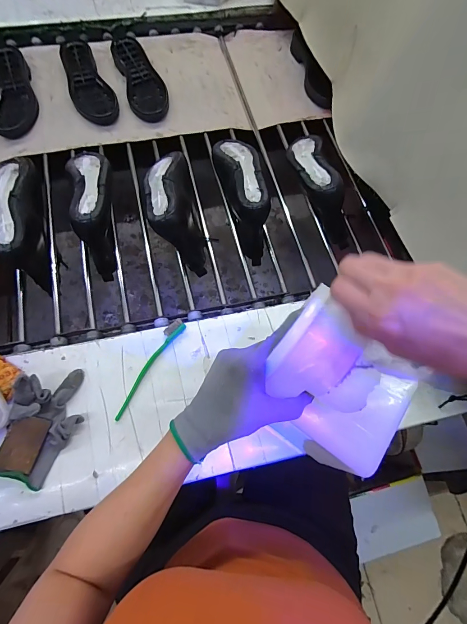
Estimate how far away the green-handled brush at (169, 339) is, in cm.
49.0
